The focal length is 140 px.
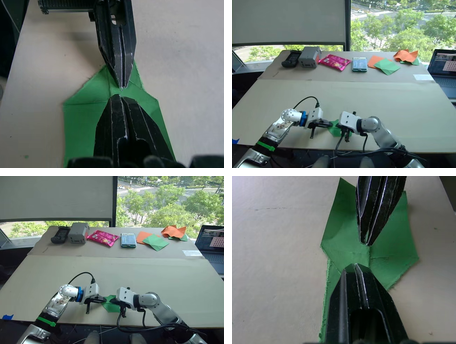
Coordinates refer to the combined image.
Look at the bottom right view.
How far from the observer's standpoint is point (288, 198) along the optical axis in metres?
0.148

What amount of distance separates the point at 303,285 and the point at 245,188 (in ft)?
0.471

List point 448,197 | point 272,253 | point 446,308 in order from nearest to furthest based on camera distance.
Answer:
point 446,308 → point 272,253 → point 448,197

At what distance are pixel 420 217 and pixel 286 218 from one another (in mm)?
128

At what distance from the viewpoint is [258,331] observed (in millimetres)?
84

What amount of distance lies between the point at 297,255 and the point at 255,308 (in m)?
0.047

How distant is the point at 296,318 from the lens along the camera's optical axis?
88mm

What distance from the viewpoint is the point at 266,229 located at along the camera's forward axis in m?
0.127

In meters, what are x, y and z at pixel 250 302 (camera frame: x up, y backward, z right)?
(-0.029, -0.093, -0.064)

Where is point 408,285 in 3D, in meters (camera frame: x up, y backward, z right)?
(-0.019, -0.097, 0.046)

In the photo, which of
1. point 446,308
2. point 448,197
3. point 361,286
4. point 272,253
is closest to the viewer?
point 361,286

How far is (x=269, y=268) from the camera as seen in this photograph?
106 mm

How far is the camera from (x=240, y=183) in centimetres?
16.0

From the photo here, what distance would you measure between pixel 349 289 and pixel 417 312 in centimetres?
5.3

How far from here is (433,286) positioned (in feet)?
0.313

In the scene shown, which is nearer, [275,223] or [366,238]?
[366,238]

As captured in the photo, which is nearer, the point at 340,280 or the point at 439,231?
the point at 340,280

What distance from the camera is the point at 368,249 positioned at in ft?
0.374

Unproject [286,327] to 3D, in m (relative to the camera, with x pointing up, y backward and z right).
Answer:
(-0.042, -0.085, -0.036)

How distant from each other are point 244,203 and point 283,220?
0.175ft

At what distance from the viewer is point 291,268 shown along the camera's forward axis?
0.105 meters

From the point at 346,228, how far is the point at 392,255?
0.152 feet

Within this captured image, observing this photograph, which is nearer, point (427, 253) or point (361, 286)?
point (361, 286)
